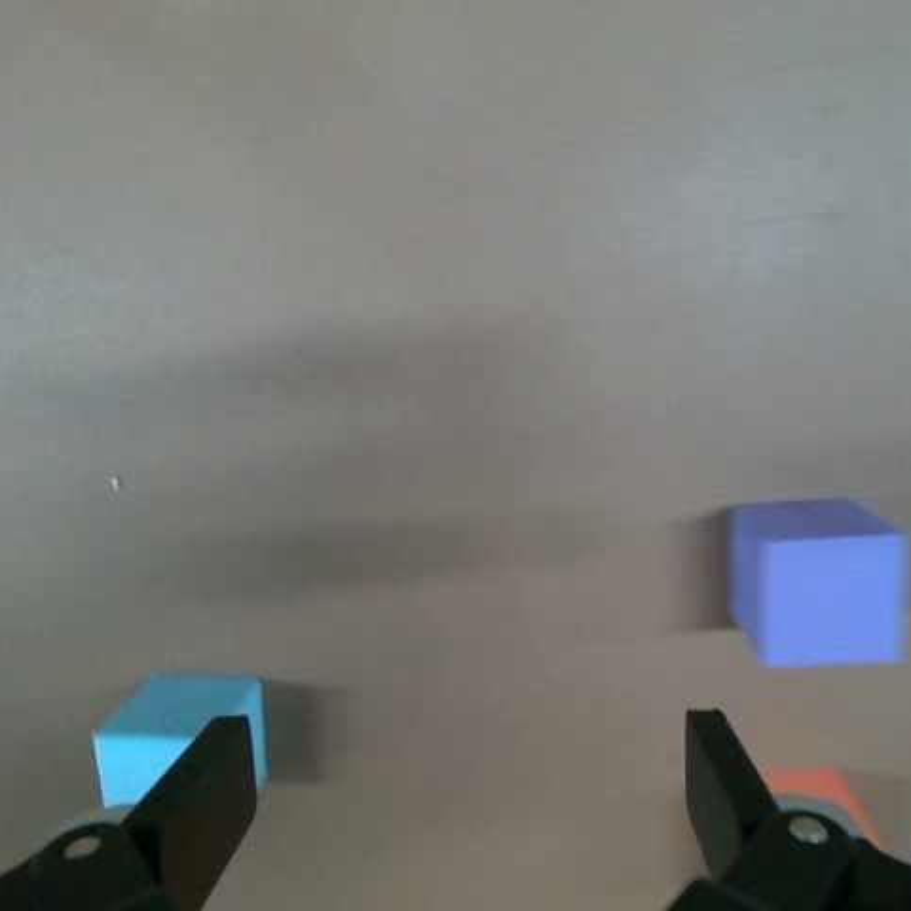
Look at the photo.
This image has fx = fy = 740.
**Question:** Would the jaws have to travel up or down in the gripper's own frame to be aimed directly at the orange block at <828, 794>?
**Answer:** Down

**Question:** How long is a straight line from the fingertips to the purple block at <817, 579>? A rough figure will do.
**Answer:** Roughly 21cm

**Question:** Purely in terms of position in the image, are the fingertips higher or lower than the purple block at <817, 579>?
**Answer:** Lower

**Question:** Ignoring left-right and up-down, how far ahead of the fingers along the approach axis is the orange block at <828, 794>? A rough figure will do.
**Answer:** Roughly 21cm

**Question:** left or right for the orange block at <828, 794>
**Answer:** Right

